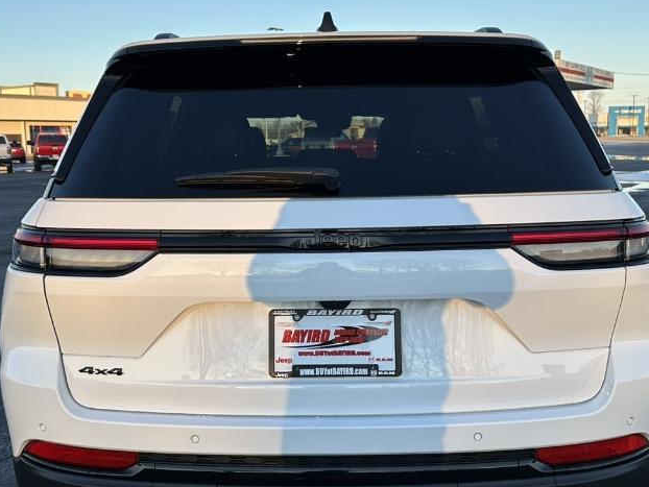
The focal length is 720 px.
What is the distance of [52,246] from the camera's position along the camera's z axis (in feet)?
6.63

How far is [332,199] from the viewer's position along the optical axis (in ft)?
6.47

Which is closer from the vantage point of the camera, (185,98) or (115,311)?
(115,311)

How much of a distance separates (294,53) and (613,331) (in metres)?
1.26

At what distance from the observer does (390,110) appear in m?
2.32

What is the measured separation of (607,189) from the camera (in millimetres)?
2090

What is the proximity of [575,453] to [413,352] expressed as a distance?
0.54 meters

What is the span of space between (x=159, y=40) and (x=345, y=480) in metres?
1.51

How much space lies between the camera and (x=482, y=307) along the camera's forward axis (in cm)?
198

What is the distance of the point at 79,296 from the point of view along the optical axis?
1.98 meters

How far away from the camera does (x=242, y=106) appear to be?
91.9 inches

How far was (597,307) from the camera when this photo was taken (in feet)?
6.62

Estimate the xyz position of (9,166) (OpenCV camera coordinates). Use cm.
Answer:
(-1686, -414, 3815)

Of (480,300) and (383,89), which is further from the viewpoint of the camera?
(383,89)

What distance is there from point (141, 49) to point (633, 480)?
199 centimetres

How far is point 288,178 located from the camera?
2.00 m

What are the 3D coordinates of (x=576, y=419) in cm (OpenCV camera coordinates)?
(70, 49, 202)

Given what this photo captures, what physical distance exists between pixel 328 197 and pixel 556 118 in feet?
2.65

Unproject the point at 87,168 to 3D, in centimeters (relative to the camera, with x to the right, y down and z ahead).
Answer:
(-71, -23, 215)

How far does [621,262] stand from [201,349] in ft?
3.94
